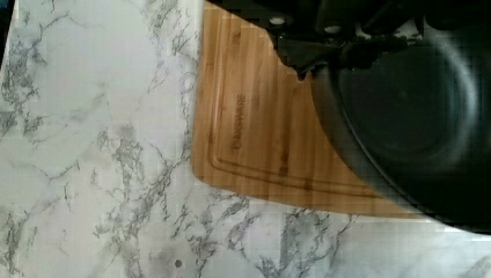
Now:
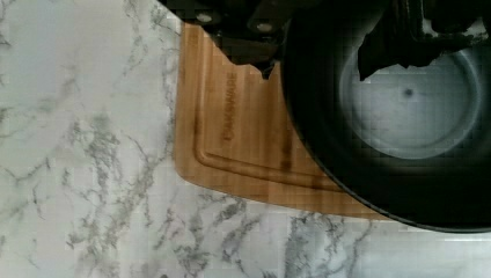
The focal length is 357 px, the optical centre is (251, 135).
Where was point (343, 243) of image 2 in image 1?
[328, 235]
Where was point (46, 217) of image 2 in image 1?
[76, 211]
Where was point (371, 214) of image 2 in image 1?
[351, 211]
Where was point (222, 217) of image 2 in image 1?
[229, 212]
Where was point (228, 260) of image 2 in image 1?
[233, 247]
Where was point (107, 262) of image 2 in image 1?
[128, 249]
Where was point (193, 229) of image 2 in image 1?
[204, 222]
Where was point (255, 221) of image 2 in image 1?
[256, 216]
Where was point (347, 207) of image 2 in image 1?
[332, 205]
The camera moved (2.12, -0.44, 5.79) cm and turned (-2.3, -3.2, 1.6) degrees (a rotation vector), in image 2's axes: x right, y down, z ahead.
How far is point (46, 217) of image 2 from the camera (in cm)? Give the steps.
Match in image 1: (76, 211)
Lens distortion: small
With the camera's turn undone = (76, 211) rotated by (2.3, 3.2, -1.6) degrees = (103, 199)
Parallax in x = 103 − 46 = 57 px
Pixels from centre = 103 − 251 = -148 px
Depth = (focal length × move right − pixels from centre × move ahead) ÷ parallax = (357 × 2.12 − (-148) × 5.79) ÷ 57 = (756.84 − (-856.92)) ÷ 57 = 1613.76 ÷ 57 = 28.3 cm
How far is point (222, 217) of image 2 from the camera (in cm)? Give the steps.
Match in image 1: (229, 212)
Lens distortion: small
With the camera's turn undone = (229, 212) rotated by (2.3, 3.2, -1.6) degrees = (251, 197)
Parallax in x = 251 − 222 = 29 px
Pixels from centre = 251 − 251 = 0 px
Depth = (focal length × move right − pixels from centre × move ahead) ÷ parallax = (357 × 2.12 − 0 × 5.79) ÷ 29 = (756.84 − 0) ÷ 29 = 756.84 ÷ 29 = 26.1 cm
